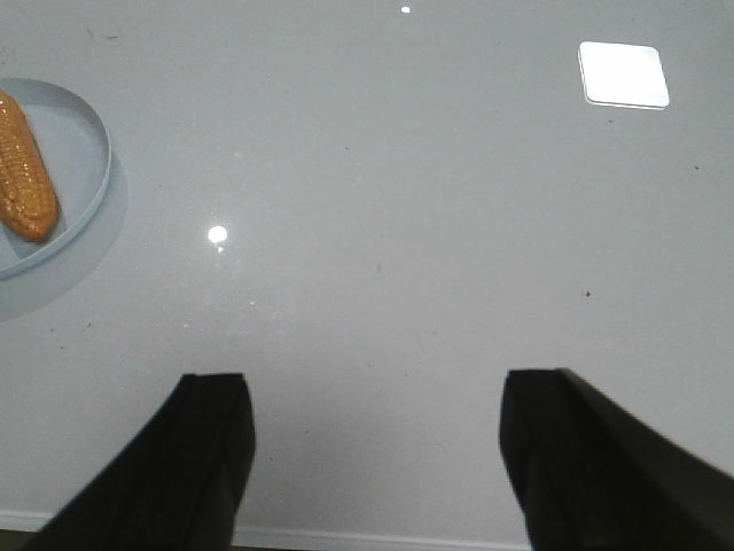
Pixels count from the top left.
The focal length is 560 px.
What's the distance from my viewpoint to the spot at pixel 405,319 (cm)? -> That's 39.1 centimetres.
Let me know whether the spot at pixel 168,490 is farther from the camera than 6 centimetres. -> yes
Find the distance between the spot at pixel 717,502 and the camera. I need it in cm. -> Maybe 7.1 centimetres.
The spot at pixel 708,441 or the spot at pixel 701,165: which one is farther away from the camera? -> It would be the spot at pixel 701,165.
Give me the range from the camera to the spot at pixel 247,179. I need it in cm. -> It's about 44.2 centimetres away.
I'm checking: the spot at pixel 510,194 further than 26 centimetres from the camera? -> yes
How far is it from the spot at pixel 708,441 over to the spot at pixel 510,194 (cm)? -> Roughly 21.3 centimetres in a straight line.
